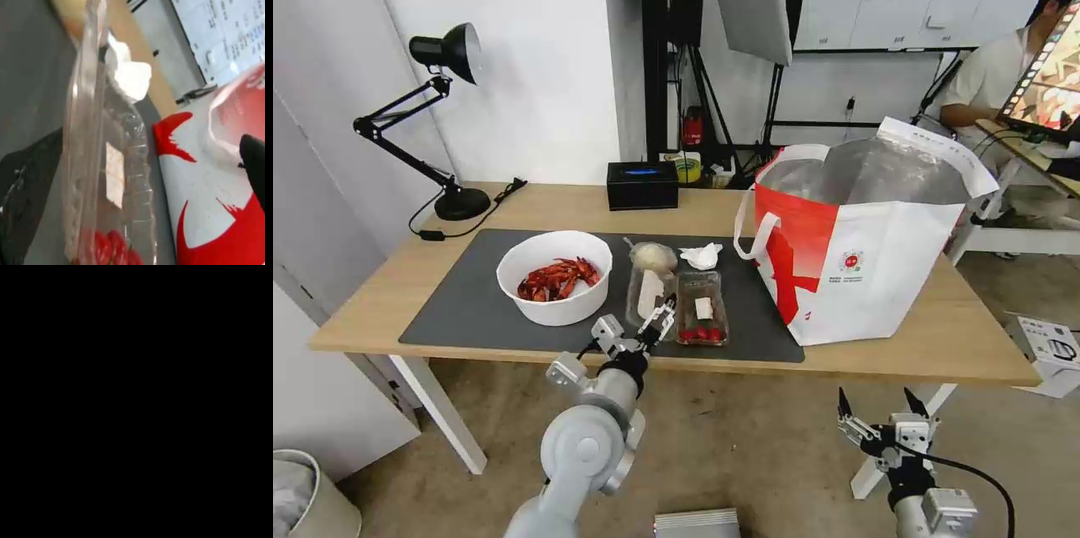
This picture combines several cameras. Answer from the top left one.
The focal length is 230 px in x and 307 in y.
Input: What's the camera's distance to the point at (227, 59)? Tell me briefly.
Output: Around 307.2 cm.
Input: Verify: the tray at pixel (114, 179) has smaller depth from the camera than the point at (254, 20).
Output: Yes.
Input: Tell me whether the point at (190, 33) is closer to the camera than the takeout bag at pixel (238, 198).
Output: No.
